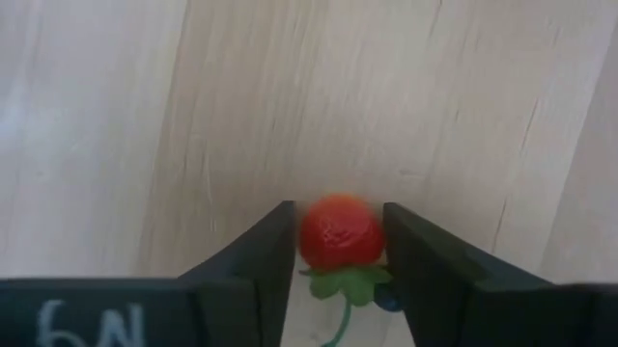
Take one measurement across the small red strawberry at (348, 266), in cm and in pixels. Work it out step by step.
Real size ~ 2.3 cm
Edge pixels: (310, 276), (377, 260)
Size in pixels = sqrt((377 - 310)**2 + (276 - 260)**2) = 69 px
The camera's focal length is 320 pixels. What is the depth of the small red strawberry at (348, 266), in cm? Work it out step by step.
Depth = focal length * real size / size in pixels = 320 * 2.3 / 69 = 10.7 cm
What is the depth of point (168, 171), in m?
0.109
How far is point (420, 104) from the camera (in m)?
0.108
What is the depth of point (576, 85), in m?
0.107
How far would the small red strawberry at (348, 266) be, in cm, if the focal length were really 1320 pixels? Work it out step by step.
Depth = focal length * real size / size in pixels = 1320 * 2.3 / 69 = 44.0 cm
